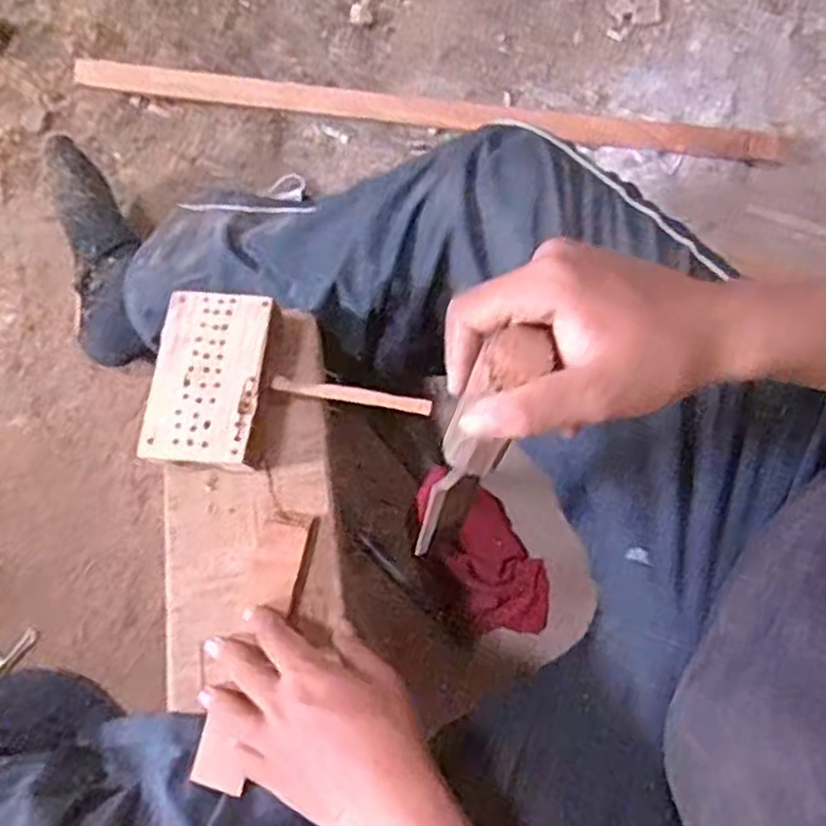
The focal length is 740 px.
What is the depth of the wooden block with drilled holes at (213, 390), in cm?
54.4
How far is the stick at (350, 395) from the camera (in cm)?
54.2
